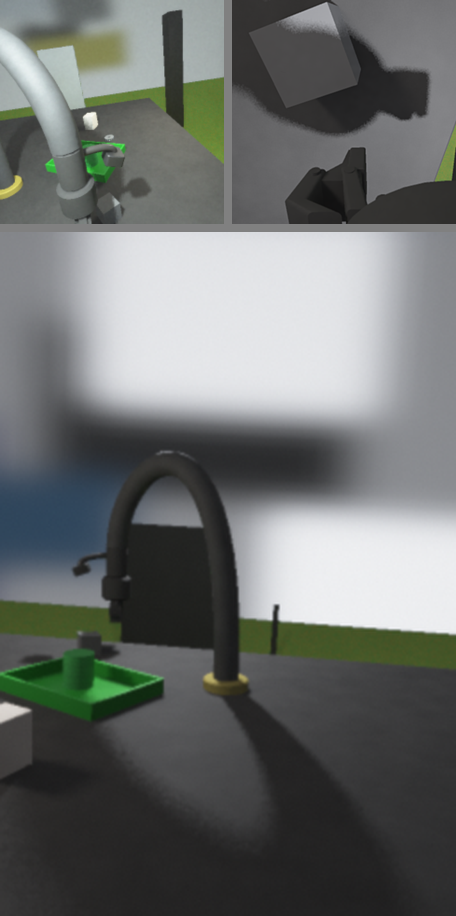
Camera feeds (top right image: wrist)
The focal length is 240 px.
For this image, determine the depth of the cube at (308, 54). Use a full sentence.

The distance between the lens and the cube at (308, 54) is 131 millimeters.

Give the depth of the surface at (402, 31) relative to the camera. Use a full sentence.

Relative to the camera, the surface at (402, 31) sits at a depth of 163 millimeters.

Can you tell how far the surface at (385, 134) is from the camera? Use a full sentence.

The camera sees the surface at (385, 134) at a depth of 194 millimeters.

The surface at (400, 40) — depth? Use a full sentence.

The depth at the surface at (400, 40) is 165 millimeters.

